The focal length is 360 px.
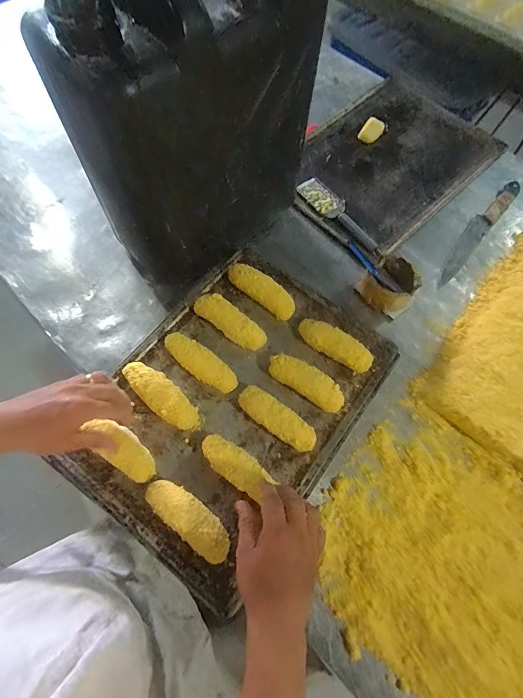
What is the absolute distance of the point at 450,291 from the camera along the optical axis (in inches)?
26.78

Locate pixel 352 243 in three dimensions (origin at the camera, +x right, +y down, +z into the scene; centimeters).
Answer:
(17.7, -20.6, 70.7)

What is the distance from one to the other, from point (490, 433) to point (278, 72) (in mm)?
572

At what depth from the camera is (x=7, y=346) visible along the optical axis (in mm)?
2242

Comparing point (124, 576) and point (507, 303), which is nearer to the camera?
point (124, 576)

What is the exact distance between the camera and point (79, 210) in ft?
2.32

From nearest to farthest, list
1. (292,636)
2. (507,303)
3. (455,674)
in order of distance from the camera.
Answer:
(292,636)
(455,674)
(507,303)

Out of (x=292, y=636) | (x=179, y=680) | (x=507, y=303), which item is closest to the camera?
(x=292, y=636)

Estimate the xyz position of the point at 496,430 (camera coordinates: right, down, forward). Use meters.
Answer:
(0.347, 0.120, 0.536)

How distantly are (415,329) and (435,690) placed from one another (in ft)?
1.63

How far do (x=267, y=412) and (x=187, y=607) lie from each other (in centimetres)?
44.0

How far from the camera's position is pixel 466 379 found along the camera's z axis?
0.56m

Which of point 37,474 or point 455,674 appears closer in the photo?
point 455,674

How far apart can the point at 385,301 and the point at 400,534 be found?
36.7cm

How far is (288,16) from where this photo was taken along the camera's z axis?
408 mm

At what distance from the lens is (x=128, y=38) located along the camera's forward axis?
365 millimetres

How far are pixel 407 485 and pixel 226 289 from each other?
42.5 cm

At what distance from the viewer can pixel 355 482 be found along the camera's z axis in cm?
53.3

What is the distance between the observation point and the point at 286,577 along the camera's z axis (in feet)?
1.20

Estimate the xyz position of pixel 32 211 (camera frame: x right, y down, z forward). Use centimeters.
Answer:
(-45.0, -27.0, 71.2)

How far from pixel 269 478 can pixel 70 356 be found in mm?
384

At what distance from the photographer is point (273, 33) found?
0.41 m

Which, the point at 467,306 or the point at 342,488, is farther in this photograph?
the point at 467,306
